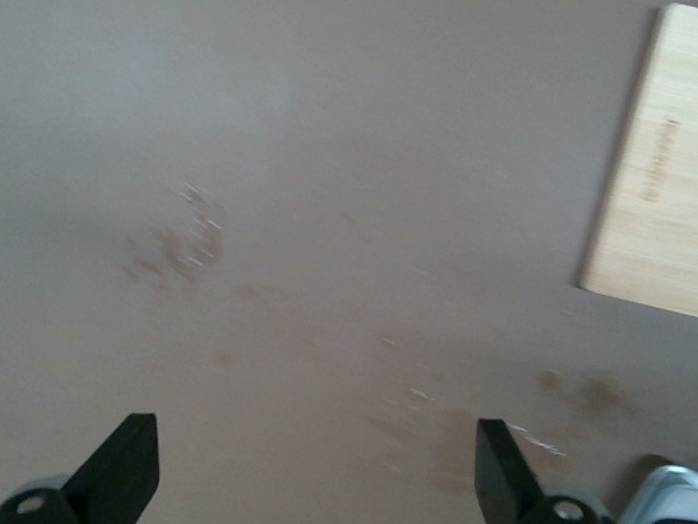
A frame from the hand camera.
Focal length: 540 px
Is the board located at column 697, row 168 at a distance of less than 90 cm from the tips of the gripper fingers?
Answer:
Yep
